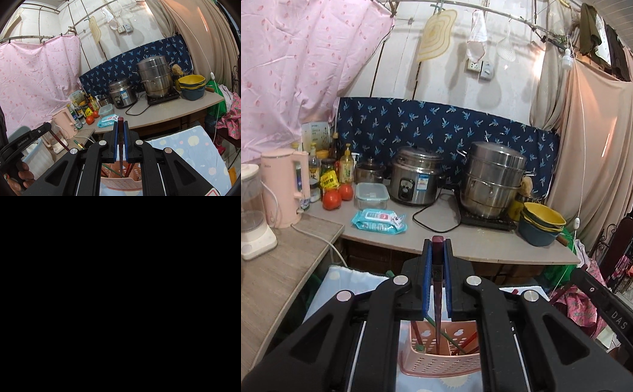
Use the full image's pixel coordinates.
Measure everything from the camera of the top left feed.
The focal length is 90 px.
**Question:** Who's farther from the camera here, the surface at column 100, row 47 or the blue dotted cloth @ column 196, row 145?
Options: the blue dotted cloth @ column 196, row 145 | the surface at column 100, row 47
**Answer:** the surface at column 100, row 47

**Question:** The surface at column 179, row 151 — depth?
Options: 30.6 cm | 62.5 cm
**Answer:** 30.6 cm

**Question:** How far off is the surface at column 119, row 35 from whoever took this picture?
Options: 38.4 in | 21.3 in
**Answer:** 38.4 in

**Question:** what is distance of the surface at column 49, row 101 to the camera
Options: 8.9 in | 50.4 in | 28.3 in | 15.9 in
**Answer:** 28.3 in

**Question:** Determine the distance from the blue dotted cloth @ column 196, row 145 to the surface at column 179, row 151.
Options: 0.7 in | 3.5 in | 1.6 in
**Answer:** 3.5 in

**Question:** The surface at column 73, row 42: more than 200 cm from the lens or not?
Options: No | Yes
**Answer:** No

